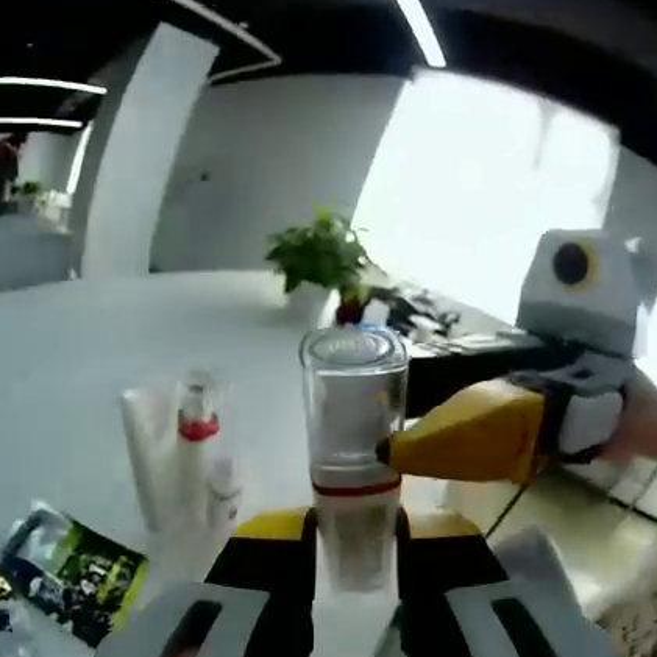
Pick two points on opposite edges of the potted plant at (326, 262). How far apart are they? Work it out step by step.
Real size ~ 26.9 cm
Endpoints: (284, 284), (361, 245)
Size in pixels = sqrt((361 - 284)**2 + (284 - 245)**2) = 86 px
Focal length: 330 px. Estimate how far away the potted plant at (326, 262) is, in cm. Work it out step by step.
Distance = focal length * real size / size in pixels = 330 * 26.9 / 86 = 103.2 cm
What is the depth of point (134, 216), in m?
2.126
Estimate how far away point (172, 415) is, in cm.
23.3
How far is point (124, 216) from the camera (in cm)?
202.9
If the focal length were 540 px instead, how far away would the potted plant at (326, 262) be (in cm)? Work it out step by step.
Distance = focal length * real size / size in pixels = 540 * 26.9 / 86 = 168.9 cm
